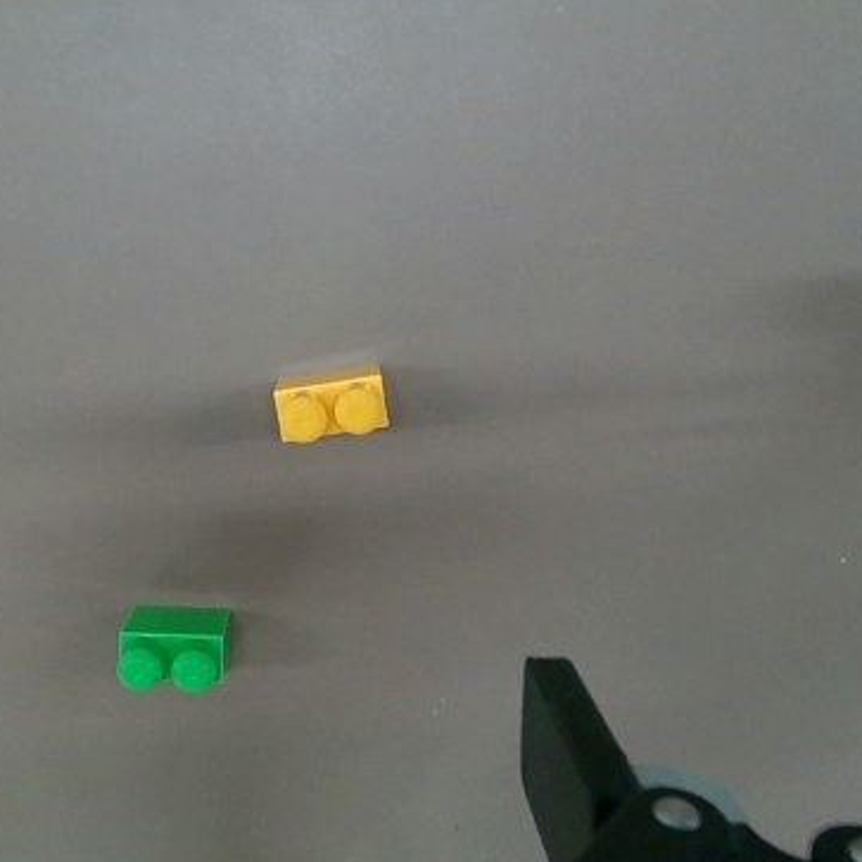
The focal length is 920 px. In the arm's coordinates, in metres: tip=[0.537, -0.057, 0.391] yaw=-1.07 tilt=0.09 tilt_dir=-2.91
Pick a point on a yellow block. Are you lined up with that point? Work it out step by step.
Yellow block: pixel (336, 402)
Spot straight below the gripper: (312, 318)
Error right in the image ≈ 0.013 m
Error up in the image ≈ -0.040 m
Image right, in the arm's axes = (cos(yaw), sin(yaw)) = (cos(-1.07), sin(-1.07)) = (0.480, -0.877)
Image up, in the arm's axes = (-sin(yaw), cos(yaw)) = (0.877, 0.480)
Move = error right × image right + error up × image up = 0.013 × (0.480, -0.877) + (-0.040) × (0.877, 0.480) = (-0.029, -0.031) m
Target = tip + move = (0.537, -0.057) + (-0.029, -0.031) = (0.508, -0.088) m
Length of the move = √((-0.029)² + (-0.031)²) = 0.042 m
Lined up (within 0.02 m)? 0.042 ≥ 0.02, so no
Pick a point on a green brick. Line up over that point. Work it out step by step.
Green brick: pixel (176, 644)
Spot straight below the gripper: (312, 318)
Error right in the image ≈ -0.083 m
Error up in the image ≈ -0.189 m
Image right, in the arm's axes = (cos(yaw), sin(yaw)) = (cos(-1.07), sin(-1.07)) = (0.480, -0.877)
Image up, in the arm's axes = (-sin(yaw), cos(yaw)) = (0.877, 0.480)
Move = error right × image right + error up × image up = -0.083 × (0.480, -0.877) + (-0.189) × (0.877, 0.480) = (-0.206, -0.018) m
Target = tip + move = (0.537, -0.057) + (-0.206, -0.018) = (0.331, -0.075) m
Length of the move = √((-0.206)² + (-0.018)²) = 0.207 m
Lined up to begin with (within 0.02 m)? 0.207 ≥ 0.02, so no
